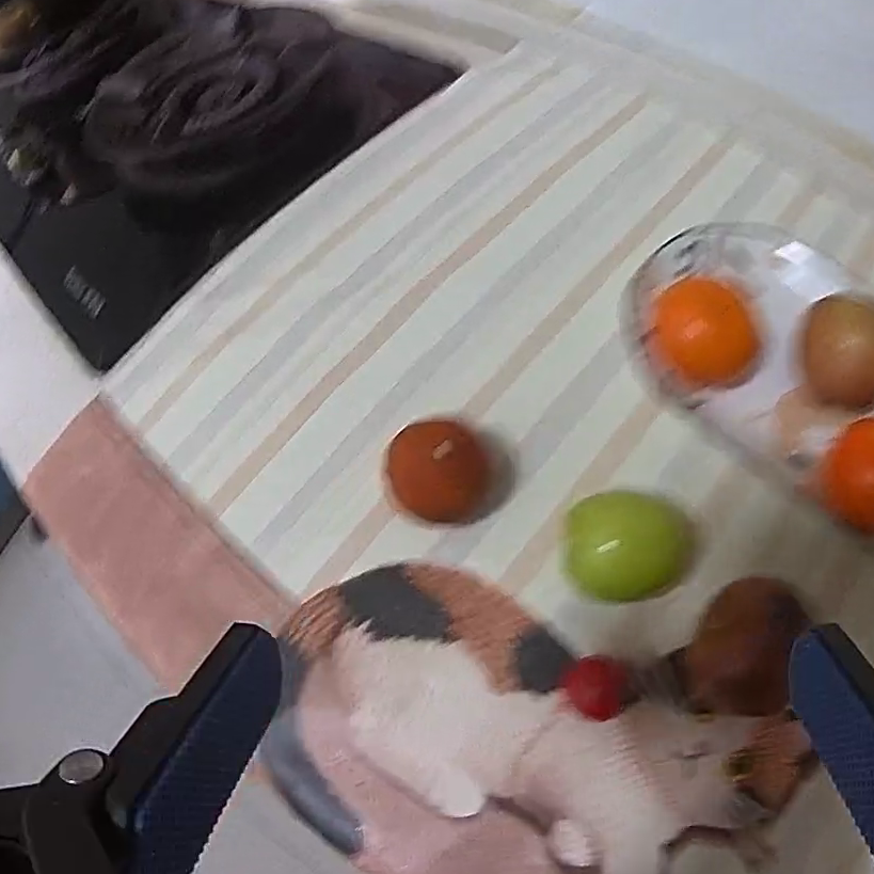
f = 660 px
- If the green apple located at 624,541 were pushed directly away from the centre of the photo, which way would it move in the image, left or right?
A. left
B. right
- B. right
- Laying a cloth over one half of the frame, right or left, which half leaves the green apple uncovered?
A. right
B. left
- B. left
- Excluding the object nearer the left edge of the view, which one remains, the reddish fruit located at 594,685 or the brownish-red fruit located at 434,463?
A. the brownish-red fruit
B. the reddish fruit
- B. the reddish fruit
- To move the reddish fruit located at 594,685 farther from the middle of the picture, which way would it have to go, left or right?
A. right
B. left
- A. right
